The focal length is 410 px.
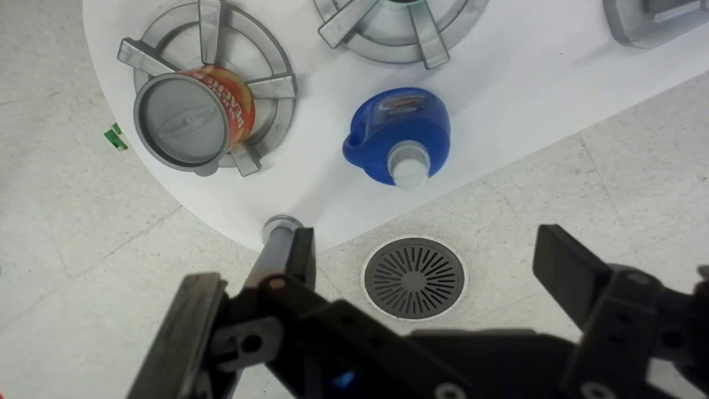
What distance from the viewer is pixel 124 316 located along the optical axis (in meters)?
1.054

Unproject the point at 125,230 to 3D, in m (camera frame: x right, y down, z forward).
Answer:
(-0.531, 0.068, 0.941)

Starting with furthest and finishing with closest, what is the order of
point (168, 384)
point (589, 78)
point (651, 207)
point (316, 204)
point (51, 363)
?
point (51, 363) → point (651, 207) → point (316, 204) → point (589, 78) → point (168, 384)

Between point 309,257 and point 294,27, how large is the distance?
238 mm

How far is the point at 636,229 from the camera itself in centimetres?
80.5

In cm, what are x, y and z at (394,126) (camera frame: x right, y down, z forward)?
(2.4, -4.6, 25.1)

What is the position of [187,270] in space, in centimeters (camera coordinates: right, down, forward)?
(-40.2, 16.6, 97.7)

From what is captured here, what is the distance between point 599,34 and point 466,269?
2.245ft

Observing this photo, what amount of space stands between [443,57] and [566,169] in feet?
1.901

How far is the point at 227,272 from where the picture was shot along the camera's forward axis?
0.971 m

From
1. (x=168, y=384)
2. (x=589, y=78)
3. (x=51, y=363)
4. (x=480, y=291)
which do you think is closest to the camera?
(x=168, y=384)

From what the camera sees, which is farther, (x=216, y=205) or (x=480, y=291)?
(x=480, y=291)

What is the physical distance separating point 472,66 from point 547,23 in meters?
0.059

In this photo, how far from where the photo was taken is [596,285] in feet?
0.403

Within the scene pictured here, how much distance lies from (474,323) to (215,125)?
87.9 centimetres

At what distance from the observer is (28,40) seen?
0.776 meters

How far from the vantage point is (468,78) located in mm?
321

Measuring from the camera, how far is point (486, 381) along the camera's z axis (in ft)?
0.268

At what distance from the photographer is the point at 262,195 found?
1.243ft

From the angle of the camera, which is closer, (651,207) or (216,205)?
(216,205)

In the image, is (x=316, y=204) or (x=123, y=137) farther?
(x=123, y=137)

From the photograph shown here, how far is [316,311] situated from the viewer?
0.096m

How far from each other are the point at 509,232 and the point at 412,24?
0.681 meters
